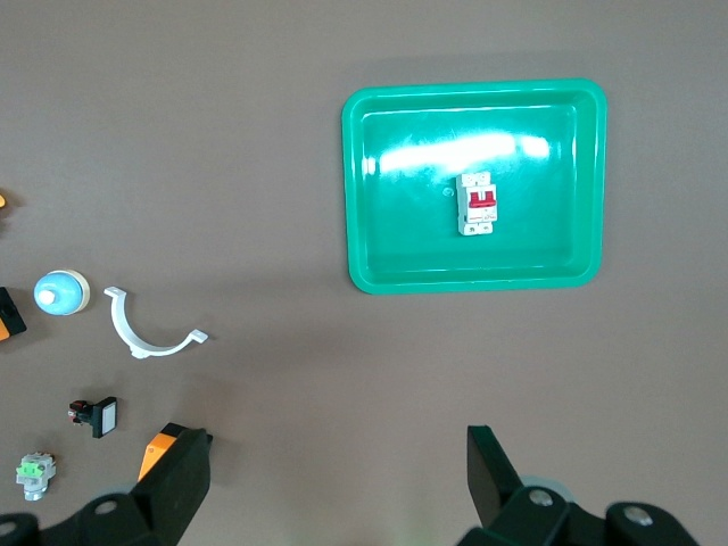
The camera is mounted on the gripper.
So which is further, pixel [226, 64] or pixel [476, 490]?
Between pixel [476, 490] and pixel [226, 64], the one that lies farther from the camera is pixel [226, 64].
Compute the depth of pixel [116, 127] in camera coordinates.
The depth at pixel [116, 127] is 587 millimetres.
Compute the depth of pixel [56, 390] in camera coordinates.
Measured from the camera, pixel [56, 390] is 652 millimetres away.
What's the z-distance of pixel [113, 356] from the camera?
Pixel [113, 356] sits 641 millimetres from the camera.
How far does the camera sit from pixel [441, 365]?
The distance between the lens and pixel [441, 365] is 632 millimetres.
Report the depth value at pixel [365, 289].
Pixel [365, 289] appears at a camera distance of 594 millimetres.
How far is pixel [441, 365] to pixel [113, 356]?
As the crow flies, pixel [441, 365] to pixel [113, 356] is 480 millimetres.
